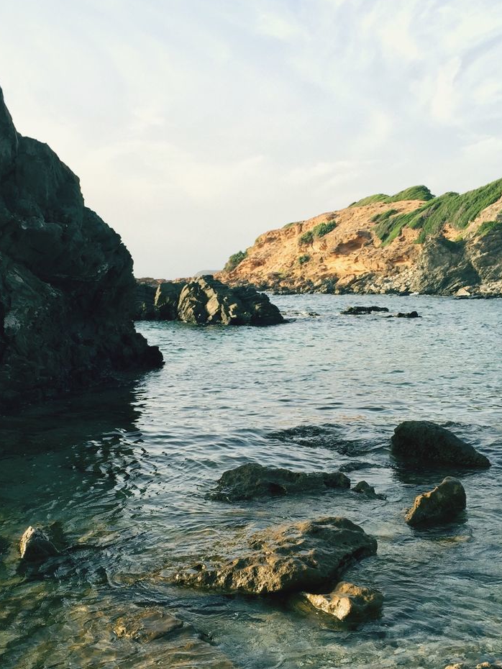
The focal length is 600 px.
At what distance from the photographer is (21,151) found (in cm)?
2180

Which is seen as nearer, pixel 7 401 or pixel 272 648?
pixel 272 648

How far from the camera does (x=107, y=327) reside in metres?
26.4

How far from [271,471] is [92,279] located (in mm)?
14967

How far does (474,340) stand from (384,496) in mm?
29093

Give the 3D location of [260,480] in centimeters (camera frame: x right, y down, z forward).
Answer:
(18, 278, 1131)

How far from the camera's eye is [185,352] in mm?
35659

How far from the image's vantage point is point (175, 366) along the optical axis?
29.7 metres

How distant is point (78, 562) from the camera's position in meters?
8.16

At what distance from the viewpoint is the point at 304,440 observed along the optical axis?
50.2ft

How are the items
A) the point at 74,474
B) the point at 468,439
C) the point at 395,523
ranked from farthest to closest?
1. the point at 468,439
2. the point at 74,474
3. the point at 395,523

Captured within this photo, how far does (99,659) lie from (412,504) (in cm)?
654

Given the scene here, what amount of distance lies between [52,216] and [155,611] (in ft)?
60.3

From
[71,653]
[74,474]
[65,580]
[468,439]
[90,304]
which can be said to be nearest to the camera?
[71,653]

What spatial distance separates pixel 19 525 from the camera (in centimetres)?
945

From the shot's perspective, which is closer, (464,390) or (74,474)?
(74,474)

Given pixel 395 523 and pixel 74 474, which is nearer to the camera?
pixel 395 523

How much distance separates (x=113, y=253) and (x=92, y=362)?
4.98 metres

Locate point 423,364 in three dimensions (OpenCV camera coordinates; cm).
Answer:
(803, 143, 2859)

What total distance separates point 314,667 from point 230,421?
38.9 feet

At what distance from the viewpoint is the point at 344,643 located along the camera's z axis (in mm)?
6212

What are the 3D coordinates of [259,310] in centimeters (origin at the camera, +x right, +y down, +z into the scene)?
(74, -219, 5662)

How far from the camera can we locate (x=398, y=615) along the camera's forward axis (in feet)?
22.3
